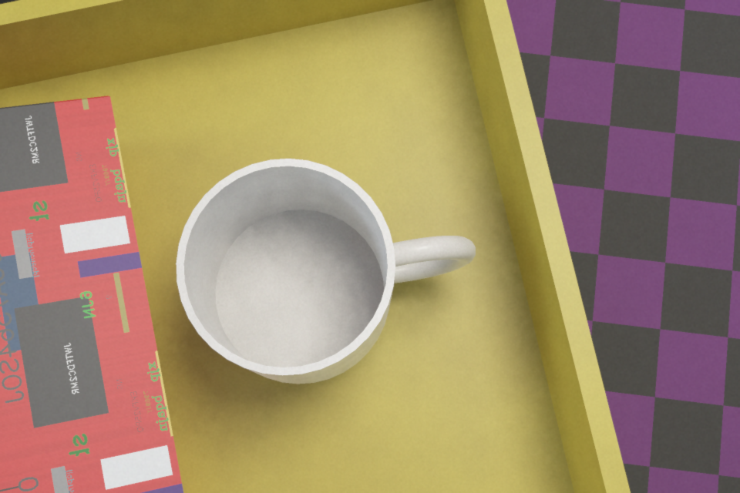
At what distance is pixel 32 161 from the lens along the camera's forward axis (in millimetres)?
438

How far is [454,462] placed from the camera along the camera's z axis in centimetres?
49.3

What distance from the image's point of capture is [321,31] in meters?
0.527

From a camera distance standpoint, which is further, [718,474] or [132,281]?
[718,474]

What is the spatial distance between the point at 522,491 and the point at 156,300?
0.634ft

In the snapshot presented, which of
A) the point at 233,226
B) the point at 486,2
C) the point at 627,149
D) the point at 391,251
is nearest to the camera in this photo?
the point at 391,251

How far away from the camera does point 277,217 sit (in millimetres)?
508

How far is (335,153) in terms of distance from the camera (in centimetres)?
51.7

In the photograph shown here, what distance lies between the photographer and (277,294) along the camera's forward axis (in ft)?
1.646

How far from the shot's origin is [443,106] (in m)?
0.521

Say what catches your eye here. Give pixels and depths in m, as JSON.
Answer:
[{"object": "mug", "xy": [297, 269], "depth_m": 0.504}]

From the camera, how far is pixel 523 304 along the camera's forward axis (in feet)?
1.658

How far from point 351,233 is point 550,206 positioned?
0.108 meters

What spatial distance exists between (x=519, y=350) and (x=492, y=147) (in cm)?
9.8

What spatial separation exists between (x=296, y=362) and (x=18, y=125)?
16.3 cm

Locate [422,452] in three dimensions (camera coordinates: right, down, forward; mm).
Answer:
(25, 96, 494)

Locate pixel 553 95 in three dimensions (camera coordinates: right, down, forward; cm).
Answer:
(9.1, -7.5, 52.5)

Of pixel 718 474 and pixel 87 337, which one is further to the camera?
pixel 718 474
